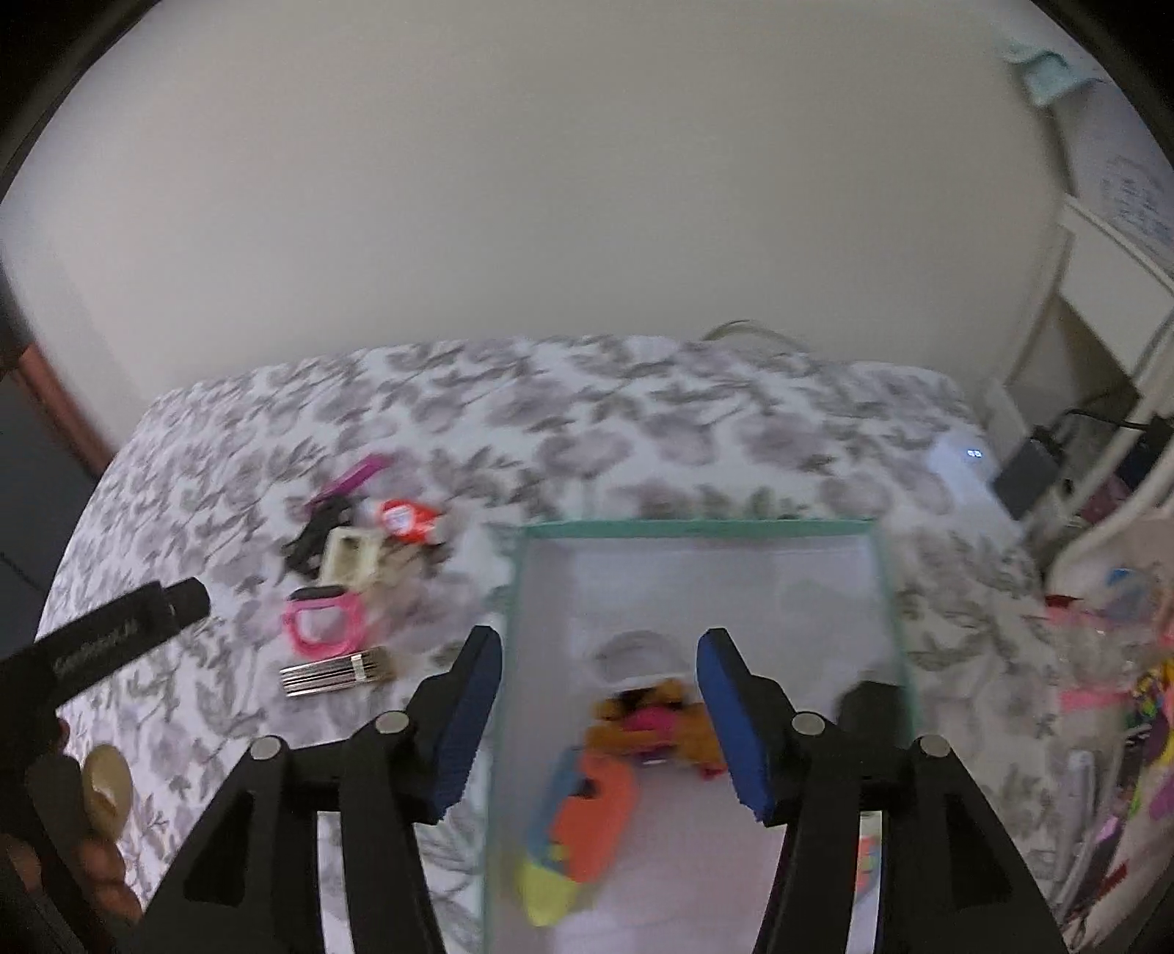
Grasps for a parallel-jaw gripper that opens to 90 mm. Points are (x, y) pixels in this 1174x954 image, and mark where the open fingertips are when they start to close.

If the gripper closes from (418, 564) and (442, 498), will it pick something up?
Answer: Yes

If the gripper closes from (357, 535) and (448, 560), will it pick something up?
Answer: No

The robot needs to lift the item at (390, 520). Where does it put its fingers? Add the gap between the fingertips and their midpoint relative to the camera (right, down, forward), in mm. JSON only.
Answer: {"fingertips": [[373, 520], [454, 529]], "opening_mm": 71, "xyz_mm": [-133, 6, 310]}

